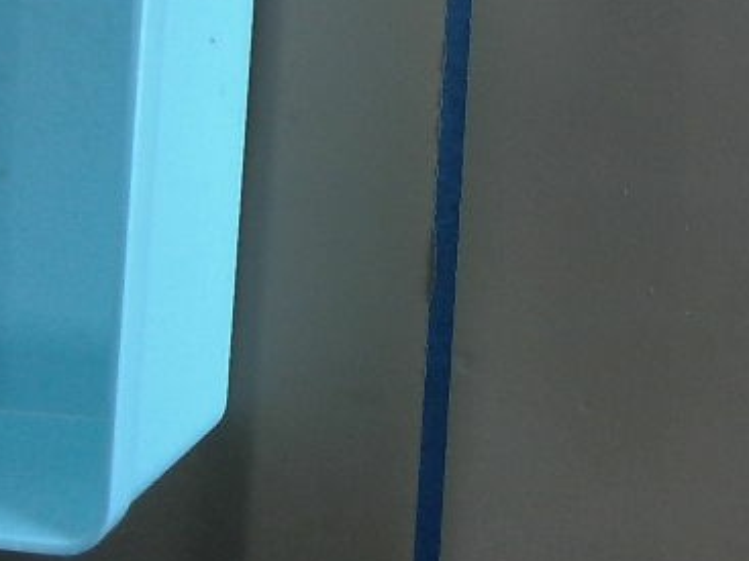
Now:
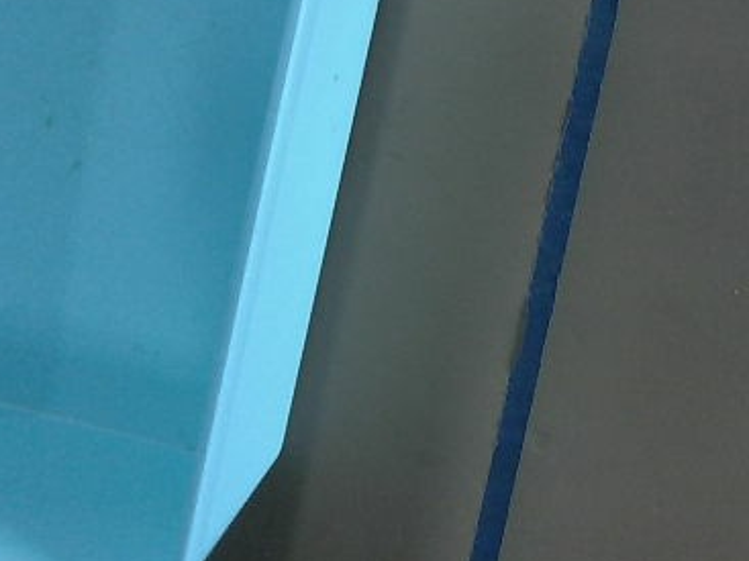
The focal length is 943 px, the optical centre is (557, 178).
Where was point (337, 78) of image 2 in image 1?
[214, 42]
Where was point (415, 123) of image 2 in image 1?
[306, 85]
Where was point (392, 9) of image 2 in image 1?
out of view
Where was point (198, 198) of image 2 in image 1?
[118, 187]
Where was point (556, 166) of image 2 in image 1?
[440, 103]
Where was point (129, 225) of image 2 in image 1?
[58, 222]
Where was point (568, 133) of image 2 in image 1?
[447, 71]
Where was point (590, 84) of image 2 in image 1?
[460, 23]
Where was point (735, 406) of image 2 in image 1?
[642, 299]
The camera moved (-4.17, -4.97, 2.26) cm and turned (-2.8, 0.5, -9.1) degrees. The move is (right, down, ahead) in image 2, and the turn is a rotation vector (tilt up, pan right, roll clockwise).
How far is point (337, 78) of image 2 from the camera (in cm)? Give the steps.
In image 1: (214, 42)
Lens distortion: small
Corrected for the turn = (214, 42) rotated by (2.8, -0.5, 9.1) degrees = (231, -60)
Disparity in y = -60 − 78 = -138 px
Pixels from centre = -60 − 178 = -238 px
Depth = (focal length × move down − pixels from centre × move ahead) ÷ disparity = (943 × (-4.97) − (-238) × 2.26) ÷ (-138) = (-4686.71 − (-537.88)) ÷ (-138) = -4148.83 ÷ (-138) = 30.1 cm
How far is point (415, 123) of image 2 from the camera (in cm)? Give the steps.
In image 1: (306, 85)
Lens distortion: small
Corrected for the turn = (306, 85) rotated by (2.8, -0.5, 9.1) degrees = (317, -2)
Disparity in y = -2 − 123 = -125 px
Pixels from centre = -2 − 178 = -180 px
Depth = (focal length × move down − pixels from centre × move ahead) ÷ disparity = (943 × (-4.97) − (-180) × 2.26) ÷ (-125) = (-4686.71 − (-406.8)) ÷ (-125) = -4279.91 ÷ (-125) = 34.2 cm
